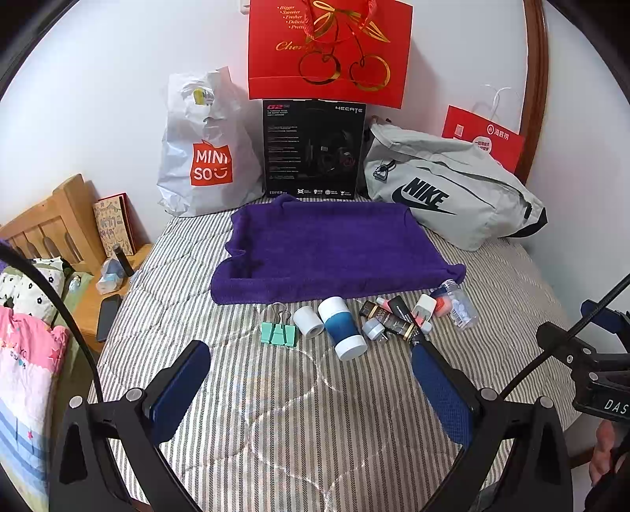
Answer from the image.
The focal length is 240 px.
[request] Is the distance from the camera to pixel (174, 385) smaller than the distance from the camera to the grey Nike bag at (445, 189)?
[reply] Yep
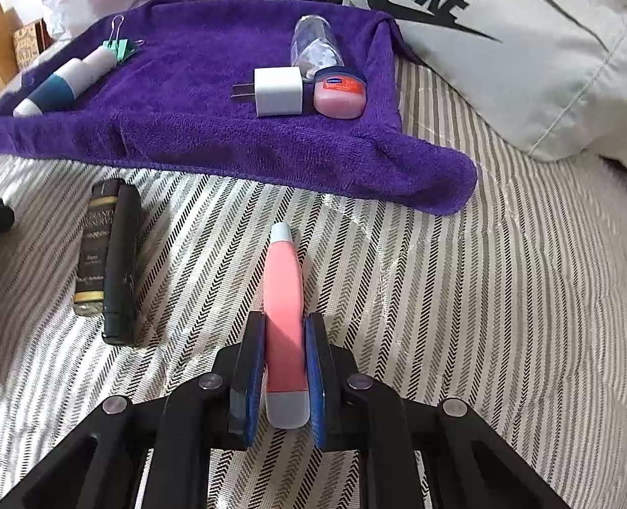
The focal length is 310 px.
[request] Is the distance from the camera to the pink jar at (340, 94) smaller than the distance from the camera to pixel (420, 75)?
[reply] Yep
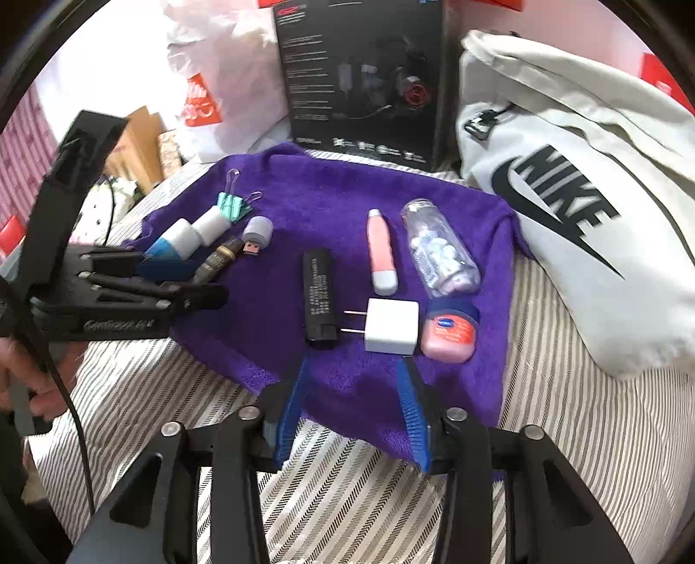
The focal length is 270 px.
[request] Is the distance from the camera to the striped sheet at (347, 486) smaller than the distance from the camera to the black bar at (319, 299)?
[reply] Yep
